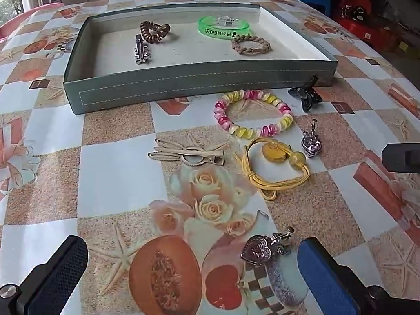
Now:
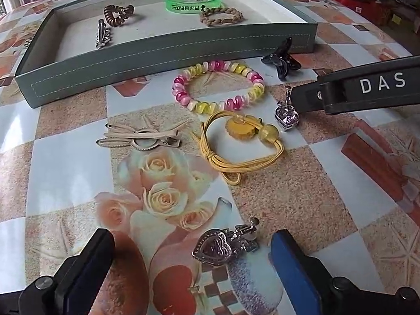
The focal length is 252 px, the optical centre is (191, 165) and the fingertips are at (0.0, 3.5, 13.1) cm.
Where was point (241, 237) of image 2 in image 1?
[278, 243]
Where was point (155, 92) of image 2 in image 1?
[197, 113]
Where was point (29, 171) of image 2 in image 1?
[78, 175]
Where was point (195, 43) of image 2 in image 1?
[232, 72]
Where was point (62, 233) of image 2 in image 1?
[117, 235]
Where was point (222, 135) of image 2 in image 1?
[259, 158]
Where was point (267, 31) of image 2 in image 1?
[295, 66]
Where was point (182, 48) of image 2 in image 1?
[221, 75]
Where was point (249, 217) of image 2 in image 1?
[283, 227]
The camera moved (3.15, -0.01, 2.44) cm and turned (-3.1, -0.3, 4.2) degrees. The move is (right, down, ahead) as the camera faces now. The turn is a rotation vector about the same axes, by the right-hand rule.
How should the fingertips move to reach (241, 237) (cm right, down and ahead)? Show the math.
In image 1: (278, 243)
Lens distortion: too large to triangulate
Depth by eye ≈ 11.8 cm
Right of the camera = (x − centre x) × depth ÷ focal length = (241 − 191) × 11.8 ÷ 252 = 2.3 cm
Down from the camera = (y − centre y) × depth ÷ focal length = (237 − 165) × 11.8 ÷ 252 = 3.4 cm
From the fingertips = (right, down, depth) − fingertips = (2.3, 3.4, 11.8) − (0.0, 3.5, 13.1) = (2.3, -0.1, -1.3) cm
Would the fingertips close on that exact spot? maybe
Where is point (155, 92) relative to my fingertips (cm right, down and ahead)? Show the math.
In image 1: (197, 113)
Lens distortion: small
With the camera's turn undone = (197, 113) rotated by (3.1, 0.3, -4.2) degrees = (194, 98)
Shift in x = 194 − 155 = 39 px
Pixels from centre = 194 − 191 = 3 px
Depth = (focal length × move right − pixels from centre × move ahead) ÷ shift = (252 × 3.15 − 3 × 2.44) ÷ 39 = (793.8 − 7.32) ÷ 39 = 786.48 ÷ 39 = 20.2 cm
Right of the camera ≈ -3.0 cm
Down from the camera ≈ -6.1 cm
From the fingertips = (right, down, depth) − fingertips = (-3.0, -6.1, 20.2) − (0.0, 3.5, 13.1) = (-3.0, -9.6, 7.1) cm
Would the fingertips close on that exact spot? no
